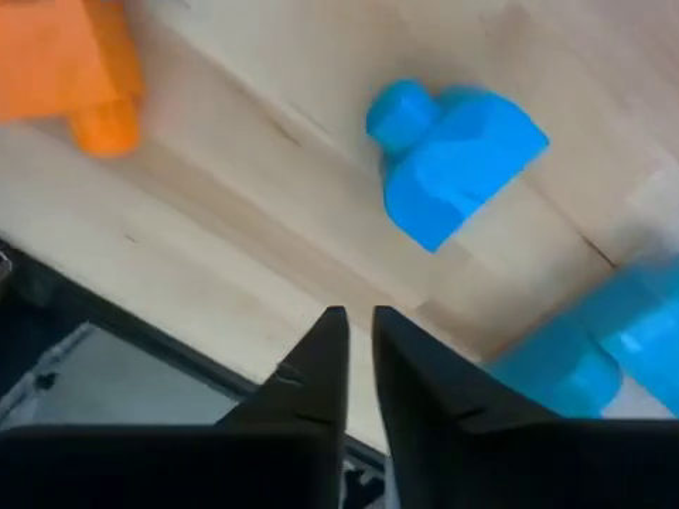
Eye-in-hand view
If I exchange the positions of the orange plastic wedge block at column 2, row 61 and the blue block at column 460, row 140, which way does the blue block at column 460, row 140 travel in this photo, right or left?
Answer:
left
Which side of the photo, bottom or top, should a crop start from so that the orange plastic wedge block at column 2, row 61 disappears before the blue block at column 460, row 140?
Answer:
top
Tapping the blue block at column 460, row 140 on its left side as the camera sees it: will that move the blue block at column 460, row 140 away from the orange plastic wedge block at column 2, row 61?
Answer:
yes
